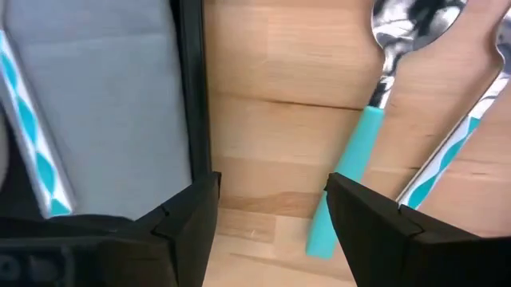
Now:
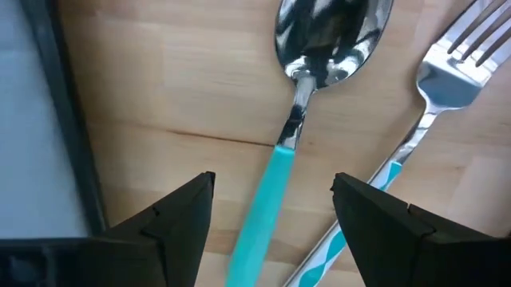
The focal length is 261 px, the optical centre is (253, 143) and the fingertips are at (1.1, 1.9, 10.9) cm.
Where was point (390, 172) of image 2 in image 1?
[470, 125]
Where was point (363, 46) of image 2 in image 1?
[447, 14]
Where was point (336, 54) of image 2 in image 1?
[422, 23]
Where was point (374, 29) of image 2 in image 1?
out of view
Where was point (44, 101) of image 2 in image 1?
[173, 78]
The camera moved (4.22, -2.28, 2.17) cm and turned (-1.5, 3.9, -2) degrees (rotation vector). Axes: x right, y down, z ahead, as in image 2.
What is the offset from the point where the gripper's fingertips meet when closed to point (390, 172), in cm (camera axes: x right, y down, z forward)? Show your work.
In image 1: (470, 125)
Lens distortion: small
Corrected for the turn = (470, 125) rotated by (1.5, -3.9, 2) degrees = (442, 126)
Disparity in x = 442 - 390 = 52 px
Pixels from centre = 442 - 253 = 189 px
Depth = (focal length · move right - pixels from centre · move ahead) / disparity = (261 · 4.22 - 189 · 2.17) / 52 = (1101.42 - 410.13) / 52 = 691.29 / 52 = 13.3 cm
Right of the camera = (x - centre x) · depth / focal length = (390 - 253) · 13.3 / 261 = 7.0 cm
Down from the camera = (y - centre y) · depth / focal length = (172 - 143) · 13.3 / 261 = 1.5 cm
From the fingertips = (right, down, depth) - fingertips = (7.0, 1.5, 13.3) - (1.1, 1.9, 10.9) = (5.9, -0.4, 2.4) cm
Would the fingertips close on that exact spot? no
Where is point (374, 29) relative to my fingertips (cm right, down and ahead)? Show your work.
In image 1: out of view, so can't triangulate
Depth by eye ≈ 9.4 cm
Right of the camera = (x - centre x) · depth / focal length = (374 - 253) · 9.4 / 261 = 4.4 cm
Down from the camera = (y - centre y) · depth / focal length = (29 - 143) · 9.4 / 261 = -4.1 cm
From the fingertips = (right, down, depth) - fingertips = (4.4, -4.1, 9.4) - (1.1, 1.9, 10.9) = (3.3, -6.0, -1.5) cm
Would the fingertips close on that exact spot? no
